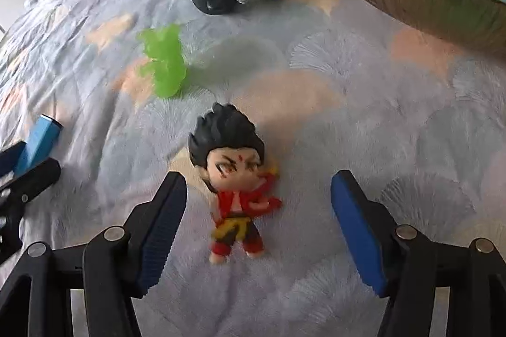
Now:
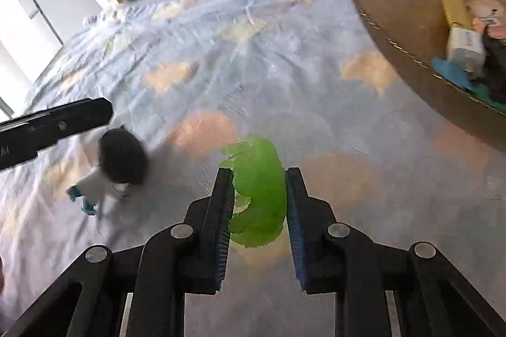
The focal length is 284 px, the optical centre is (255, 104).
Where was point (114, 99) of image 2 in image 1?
[58, 64]
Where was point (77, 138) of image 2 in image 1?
[26, 110]
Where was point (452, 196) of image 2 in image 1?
[418, 100]
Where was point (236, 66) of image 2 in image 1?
[176, 9]
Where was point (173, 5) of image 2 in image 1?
out of view
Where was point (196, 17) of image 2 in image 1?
out of view
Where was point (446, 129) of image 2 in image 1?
[400, 38]
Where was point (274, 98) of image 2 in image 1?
[217, 29]
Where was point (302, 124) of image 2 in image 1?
[248, 48]
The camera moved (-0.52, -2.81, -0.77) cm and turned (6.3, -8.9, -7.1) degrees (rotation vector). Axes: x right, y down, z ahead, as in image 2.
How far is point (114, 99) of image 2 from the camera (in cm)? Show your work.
In image 1: (58, 64)
Lens distortion: too large to triangulate
Estimated depth ≈ 26.8 cm
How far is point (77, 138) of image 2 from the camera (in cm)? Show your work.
In image 1: (26, 110)
Lens distortion: too large to triangulate
Estimated depth ≈ 24.1 cm
